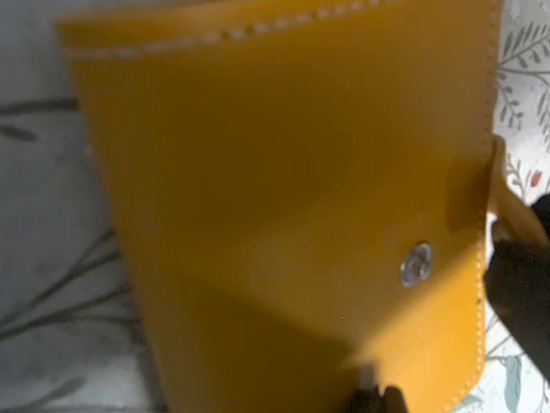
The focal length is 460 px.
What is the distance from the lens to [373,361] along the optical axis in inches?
3.69

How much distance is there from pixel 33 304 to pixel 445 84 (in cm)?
7.2

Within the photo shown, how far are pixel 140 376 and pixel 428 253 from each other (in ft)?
0.18

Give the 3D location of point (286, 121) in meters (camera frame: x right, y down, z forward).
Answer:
(0.002, -0.011, 0.065)

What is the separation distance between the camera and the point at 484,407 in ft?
0.53

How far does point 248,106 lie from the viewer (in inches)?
2.43

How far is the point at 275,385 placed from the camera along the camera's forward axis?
8.1 centimetres

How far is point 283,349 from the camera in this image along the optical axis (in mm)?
79

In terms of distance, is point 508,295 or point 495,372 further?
point 495,372

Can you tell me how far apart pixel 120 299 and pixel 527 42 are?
0.394ft

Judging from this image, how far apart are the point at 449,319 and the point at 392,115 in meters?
0.05

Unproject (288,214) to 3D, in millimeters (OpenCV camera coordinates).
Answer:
(3, 1, 70)

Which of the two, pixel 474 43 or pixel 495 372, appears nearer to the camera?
pixel 474 43

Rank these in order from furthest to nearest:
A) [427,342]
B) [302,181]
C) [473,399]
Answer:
[473,399], [427,342], [302,181]

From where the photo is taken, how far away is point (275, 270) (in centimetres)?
7.3

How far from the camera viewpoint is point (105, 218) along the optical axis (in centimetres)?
7.7

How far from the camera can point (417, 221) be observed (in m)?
0.09

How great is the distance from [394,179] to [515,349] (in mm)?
121

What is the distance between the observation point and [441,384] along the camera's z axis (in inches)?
4.40

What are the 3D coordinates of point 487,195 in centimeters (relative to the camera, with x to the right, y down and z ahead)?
(4.7, -0.2, 9.6)

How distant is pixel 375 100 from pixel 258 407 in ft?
0.17

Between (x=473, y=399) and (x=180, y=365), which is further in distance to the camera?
(x=473, y=399)

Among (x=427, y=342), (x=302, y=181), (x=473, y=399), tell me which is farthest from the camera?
(x=473, y=399)
